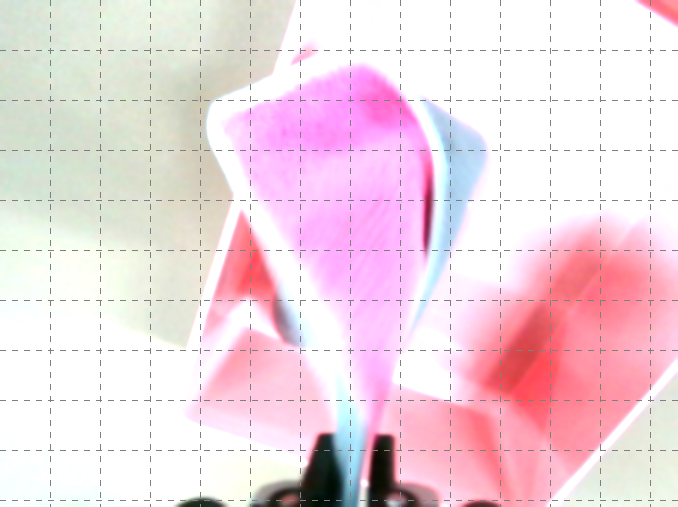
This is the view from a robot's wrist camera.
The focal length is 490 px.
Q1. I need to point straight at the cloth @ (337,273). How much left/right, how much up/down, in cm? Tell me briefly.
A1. Move 0.8 cm left and 6.3 cm up.

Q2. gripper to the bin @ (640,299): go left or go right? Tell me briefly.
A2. Right!

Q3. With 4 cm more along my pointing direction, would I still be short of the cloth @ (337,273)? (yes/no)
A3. no

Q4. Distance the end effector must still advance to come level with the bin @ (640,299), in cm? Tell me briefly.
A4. 13.7 cm forward.

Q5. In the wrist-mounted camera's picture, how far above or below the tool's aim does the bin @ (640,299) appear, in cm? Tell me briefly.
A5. Jog 3.6 cm up.

